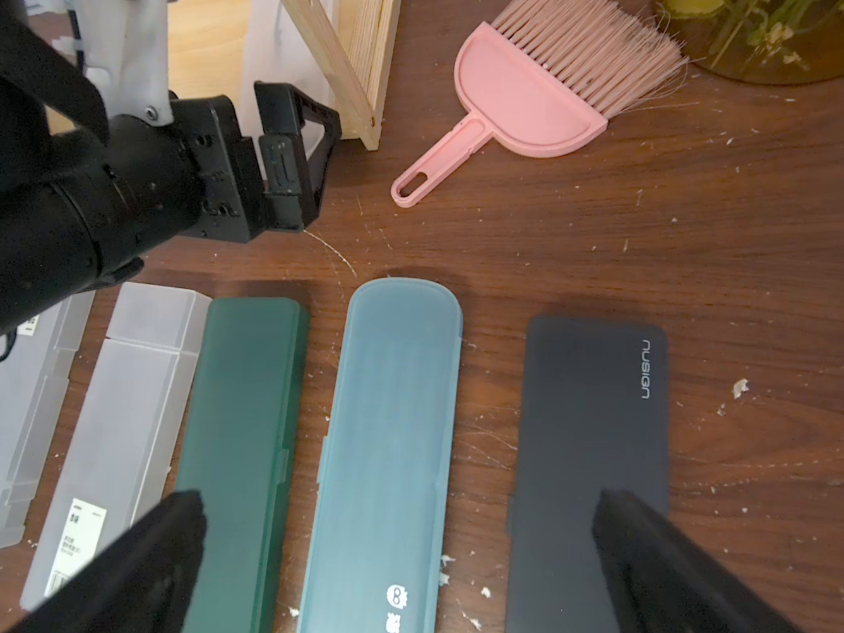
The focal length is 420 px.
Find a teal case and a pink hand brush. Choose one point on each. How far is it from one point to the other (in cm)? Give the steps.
Teal case: at (369, 601), depth ≈ 22.8 cm
Pink hand brush: at (567, 59), depth ≈ 30.1 cm
Offset across the image ≈ 33.5 cm
Depth offset = 30.1 - 22.8 = 7.3 cm
Straight-line distance = √(offset across the image² + depth offset²) = √(33.5² + 7.3²) = 34.3 cm
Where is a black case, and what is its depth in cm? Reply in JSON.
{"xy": [596, 370], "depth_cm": 22.3}
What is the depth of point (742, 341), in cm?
22.6
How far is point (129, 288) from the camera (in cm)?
34.4
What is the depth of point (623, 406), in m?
0.214
